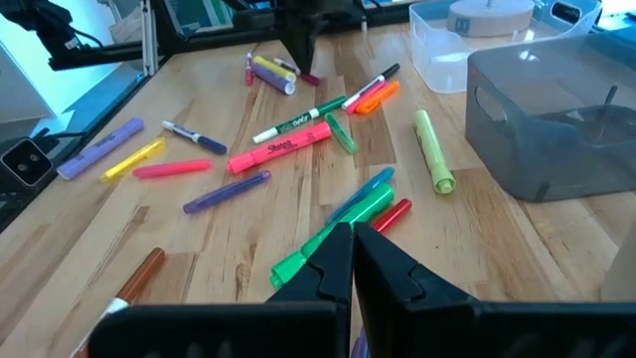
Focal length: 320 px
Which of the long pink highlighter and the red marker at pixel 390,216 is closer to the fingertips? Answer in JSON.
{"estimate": "red marker"}
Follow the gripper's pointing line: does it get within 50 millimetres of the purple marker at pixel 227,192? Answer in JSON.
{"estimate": false}
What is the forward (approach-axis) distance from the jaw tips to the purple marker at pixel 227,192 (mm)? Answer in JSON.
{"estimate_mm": 195}
